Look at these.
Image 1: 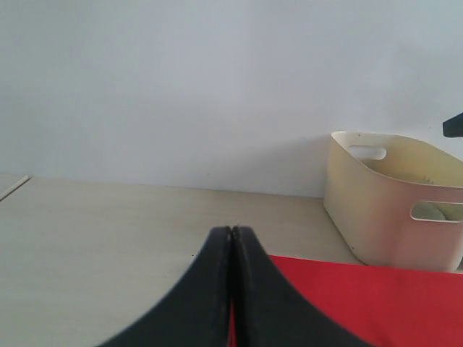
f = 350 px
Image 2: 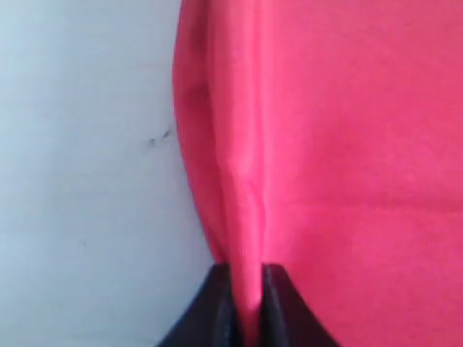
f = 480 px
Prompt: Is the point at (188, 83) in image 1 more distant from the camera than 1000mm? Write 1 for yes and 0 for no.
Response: 0

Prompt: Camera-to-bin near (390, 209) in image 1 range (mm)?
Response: 475mm

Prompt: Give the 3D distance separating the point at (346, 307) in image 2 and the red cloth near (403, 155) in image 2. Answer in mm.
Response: 44mm

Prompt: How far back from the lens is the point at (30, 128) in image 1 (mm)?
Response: 668mm

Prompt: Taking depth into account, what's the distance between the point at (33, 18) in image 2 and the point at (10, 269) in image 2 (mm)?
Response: 73mm

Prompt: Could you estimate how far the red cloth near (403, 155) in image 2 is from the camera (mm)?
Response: 130mm

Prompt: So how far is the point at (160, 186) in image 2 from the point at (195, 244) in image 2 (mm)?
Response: 18mm

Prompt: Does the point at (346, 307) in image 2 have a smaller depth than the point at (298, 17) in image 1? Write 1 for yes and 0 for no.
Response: 1

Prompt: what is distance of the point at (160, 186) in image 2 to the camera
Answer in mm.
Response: 129mm

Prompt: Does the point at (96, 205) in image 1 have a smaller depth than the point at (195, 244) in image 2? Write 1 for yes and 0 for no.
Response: 0

